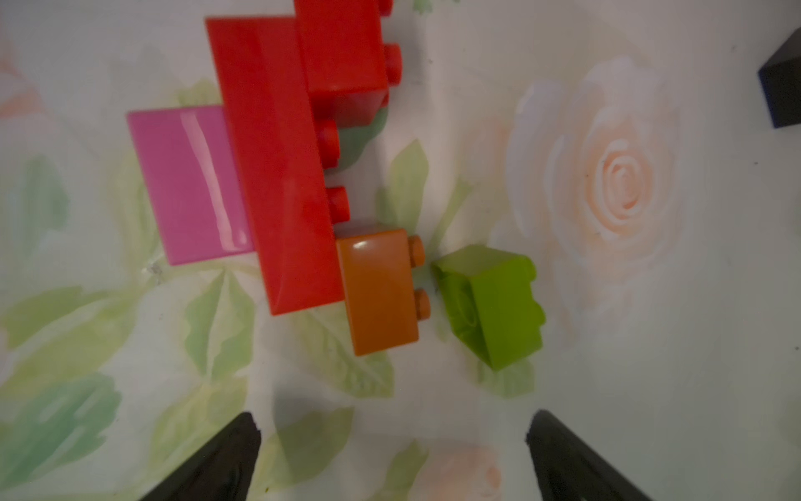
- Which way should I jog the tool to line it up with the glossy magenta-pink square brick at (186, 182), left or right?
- Relative to the end effector, the glossy magenta-pink square brick at (186, 182) falls on the left.
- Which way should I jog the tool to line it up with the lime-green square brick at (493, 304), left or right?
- Relative to the end effector, the lime-green square brick at (493, 304) falls on the right.
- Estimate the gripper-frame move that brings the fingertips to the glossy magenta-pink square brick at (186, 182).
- In the gripper frame, the offset from the fingertips to the glossy magenta-pink square brick at (186, 182) is 5.2cm to the left, 7.3cm up and 0.8cm forward.
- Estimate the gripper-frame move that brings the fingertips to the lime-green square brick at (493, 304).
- The TCP reaches the lime-green square brick at (493, 304) after a tool-frame translation of 3.1cm to the right, 3.7cm up and 1.2cm forward.
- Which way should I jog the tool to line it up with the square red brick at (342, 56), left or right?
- Relative to the end effector, the square red brick at (342, 56) falls on the left.
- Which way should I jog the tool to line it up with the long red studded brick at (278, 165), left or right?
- Relative to the end effector, the long red studded brick at (278, 165) falls on the left.
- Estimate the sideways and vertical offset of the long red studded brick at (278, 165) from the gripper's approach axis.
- The sideways and vertical offset from the gripper's axis to the long red studded brick at (278, 165) is 3.0cm to the left and 7.6cm up.
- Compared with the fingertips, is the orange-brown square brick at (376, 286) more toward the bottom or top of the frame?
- The orange-brown square brick at (376, 286) is closer to the top edge than the fingertips.
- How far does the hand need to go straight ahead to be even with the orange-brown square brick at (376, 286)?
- The fingertips would draw level with the orange-brown square brick at (376, 286) after a forward move of 0.5cm.
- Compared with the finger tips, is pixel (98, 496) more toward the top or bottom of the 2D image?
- Pixel (98, 496) is nearer the bottom of the 2D image than the finger tips.
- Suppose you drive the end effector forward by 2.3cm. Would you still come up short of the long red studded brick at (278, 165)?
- no
